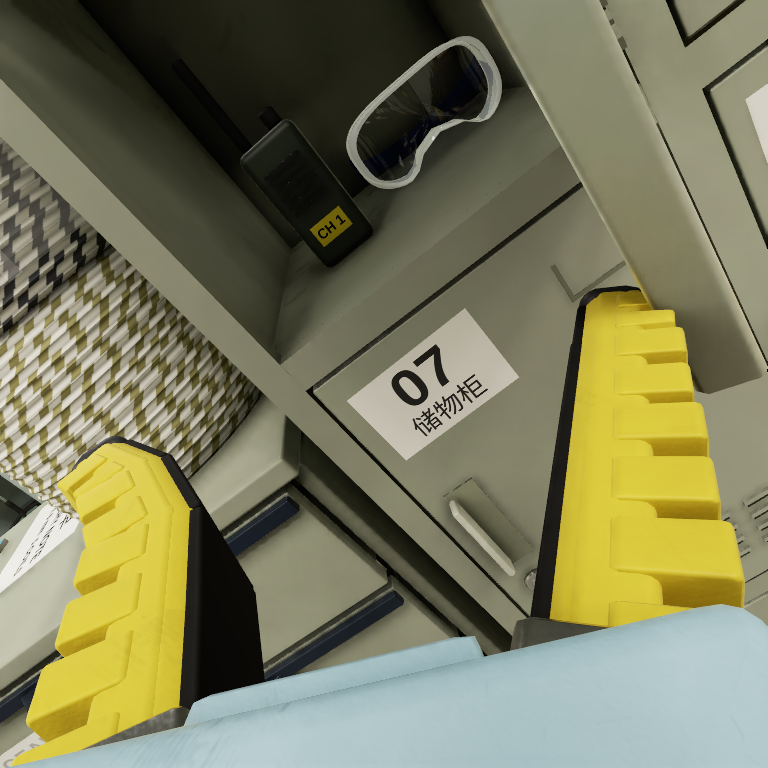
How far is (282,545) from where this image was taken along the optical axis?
1.390ft

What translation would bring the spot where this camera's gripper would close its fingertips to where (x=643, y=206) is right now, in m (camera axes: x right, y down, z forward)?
(0.050, -0.038, -0.042)

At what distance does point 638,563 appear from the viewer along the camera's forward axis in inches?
2.47

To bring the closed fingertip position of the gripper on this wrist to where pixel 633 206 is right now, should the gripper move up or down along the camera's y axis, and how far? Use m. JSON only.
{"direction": "up", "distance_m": 0.038}

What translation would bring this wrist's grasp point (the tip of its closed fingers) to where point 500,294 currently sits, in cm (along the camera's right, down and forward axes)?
(7.8, -6.3, 21.3)

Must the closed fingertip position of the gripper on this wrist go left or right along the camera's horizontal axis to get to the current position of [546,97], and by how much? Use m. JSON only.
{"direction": "right", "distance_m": 0.031}

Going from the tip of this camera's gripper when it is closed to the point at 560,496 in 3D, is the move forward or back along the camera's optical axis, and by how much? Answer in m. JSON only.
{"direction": "back", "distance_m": 0.062}

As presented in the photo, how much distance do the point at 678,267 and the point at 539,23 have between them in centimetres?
5.0

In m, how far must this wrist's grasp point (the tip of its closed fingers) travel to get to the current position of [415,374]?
0.232

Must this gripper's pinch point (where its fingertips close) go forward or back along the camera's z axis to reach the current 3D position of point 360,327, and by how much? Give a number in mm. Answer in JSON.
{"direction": "forward", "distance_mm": 214}

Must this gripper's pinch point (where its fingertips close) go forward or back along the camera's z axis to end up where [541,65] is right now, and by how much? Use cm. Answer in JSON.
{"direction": "back", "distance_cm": 5.2}

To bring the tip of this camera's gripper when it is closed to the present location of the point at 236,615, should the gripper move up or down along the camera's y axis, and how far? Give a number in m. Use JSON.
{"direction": "down", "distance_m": 0.034}

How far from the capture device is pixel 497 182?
1.130 feet

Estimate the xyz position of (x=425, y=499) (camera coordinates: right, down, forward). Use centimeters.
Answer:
(3.1, 8.8, 41.9)

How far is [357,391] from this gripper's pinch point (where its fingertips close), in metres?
0.233

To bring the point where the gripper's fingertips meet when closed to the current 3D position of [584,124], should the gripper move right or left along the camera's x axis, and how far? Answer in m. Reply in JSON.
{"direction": "right", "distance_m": 0.037}

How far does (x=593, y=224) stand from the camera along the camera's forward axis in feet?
1.113

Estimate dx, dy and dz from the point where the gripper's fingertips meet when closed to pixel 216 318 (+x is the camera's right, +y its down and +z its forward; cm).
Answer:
(-9.9, -4.7, 20.1)
